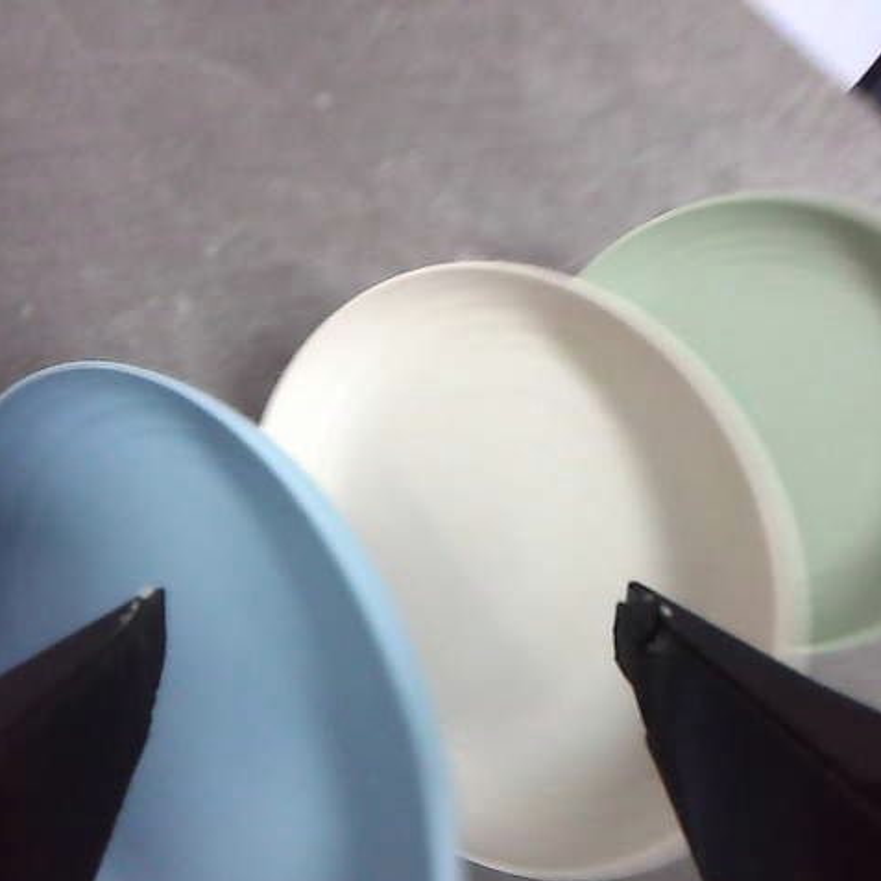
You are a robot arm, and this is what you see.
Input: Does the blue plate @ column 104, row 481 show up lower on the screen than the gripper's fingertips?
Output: no
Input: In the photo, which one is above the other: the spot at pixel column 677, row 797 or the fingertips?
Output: the fingertips
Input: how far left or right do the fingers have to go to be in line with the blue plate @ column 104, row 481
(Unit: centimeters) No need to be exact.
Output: 8 cm to the left
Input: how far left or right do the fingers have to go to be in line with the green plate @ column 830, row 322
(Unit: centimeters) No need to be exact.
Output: 19 cm to the right
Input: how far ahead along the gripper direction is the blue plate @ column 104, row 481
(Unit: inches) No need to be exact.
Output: roughly 4 in
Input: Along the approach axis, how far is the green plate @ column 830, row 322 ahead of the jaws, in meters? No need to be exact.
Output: roughly 0.25 m
